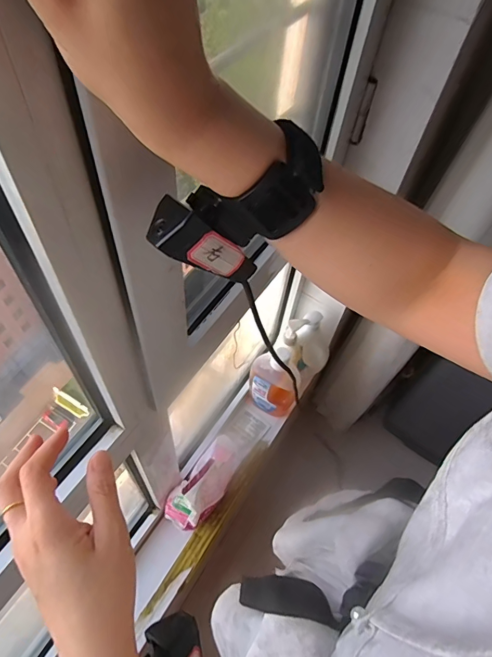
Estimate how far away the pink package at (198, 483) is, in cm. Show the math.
Opposite edges: (237, 445), (173, 522)
True size ~ 21.8 cm
Apparent size = sqrt((237 - 173)**2 + (522 - 445)**2) = 100 px
Focal length ~ 420 px
Distance = focal length * true size / apparent size = 420 * 21.8 / 100 = 91.6 cm
